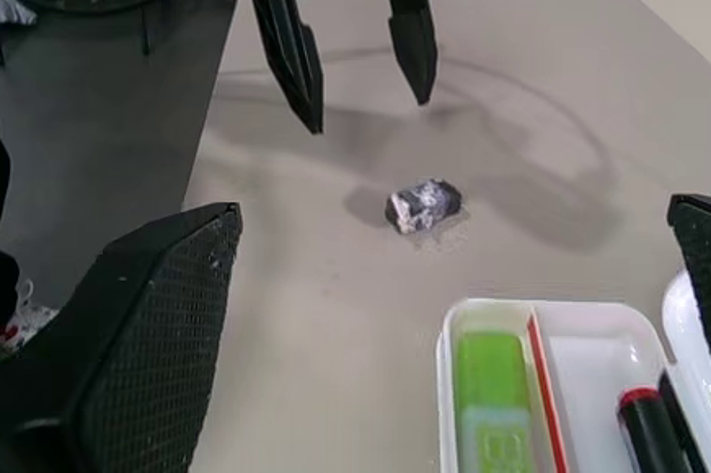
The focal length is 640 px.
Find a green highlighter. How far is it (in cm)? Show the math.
Location: (493, 411)
Edges: (458, 453), (530, 447)
Size in pixels = sqrt((530 - 458)^2 + (453 - 447)^2) = 72 px
True size: about 2.5 cm
Depth = focal length * true size / size in pixels = 640 * 2.5 / 72 = 22.2 cm
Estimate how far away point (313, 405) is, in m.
0.25
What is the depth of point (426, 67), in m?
0.35
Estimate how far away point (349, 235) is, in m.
0.33
